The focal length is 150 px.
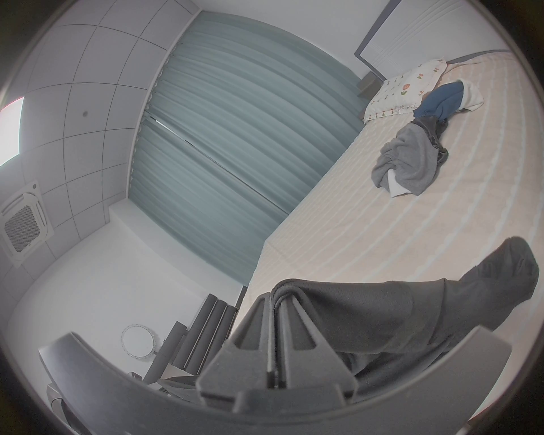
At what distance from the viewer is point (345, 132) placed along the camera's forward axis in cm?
126.5

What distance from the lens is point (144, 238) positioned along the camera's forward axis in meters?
1.976

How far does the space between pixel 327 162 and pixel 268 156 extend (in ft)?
2.042

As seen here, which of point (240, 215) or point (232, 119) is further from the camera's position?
point (240, 215)

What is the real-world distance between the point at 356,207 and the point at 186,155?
1.964 metres

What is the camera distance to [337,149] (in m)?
1.353

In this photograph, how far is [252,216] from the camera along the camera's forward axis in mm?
1862

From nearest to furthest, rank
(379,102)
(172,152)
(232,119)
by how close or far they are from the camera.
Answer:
(379,102)
(232,119)
(172,152)

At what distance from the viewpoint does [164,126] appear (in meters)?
1.489

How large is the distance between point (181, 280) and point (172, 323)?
0.721 meters

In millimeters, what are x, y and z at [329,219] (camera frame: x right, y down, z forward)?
(279, 7, 678)

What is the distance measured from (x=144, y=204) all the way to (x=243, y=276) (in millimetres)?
2266

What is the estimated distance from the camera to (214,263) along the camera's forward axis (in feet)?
7.947

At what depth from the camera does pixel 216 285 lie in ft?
7.498

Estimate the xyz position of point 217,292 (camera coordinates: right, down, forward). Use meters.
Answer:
(-0.912, 1.258, 2.207)

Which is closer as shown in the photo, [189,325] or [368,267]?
[368,267]

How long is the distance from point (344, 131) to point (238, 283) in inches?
110.35

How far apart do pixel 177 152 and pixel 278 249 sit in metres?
1.791

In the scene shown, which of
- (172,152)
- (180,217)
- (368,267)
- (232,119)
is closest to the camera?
(368,267)

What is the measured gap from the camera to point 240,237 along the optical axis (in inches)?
80.36

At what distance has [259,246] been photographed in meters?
2.053

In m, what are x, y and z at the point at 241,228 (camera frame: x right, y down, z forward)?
(-0.406, 0.141, 1.967)

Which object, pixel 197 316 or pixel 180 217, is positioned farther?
pixel 180 217
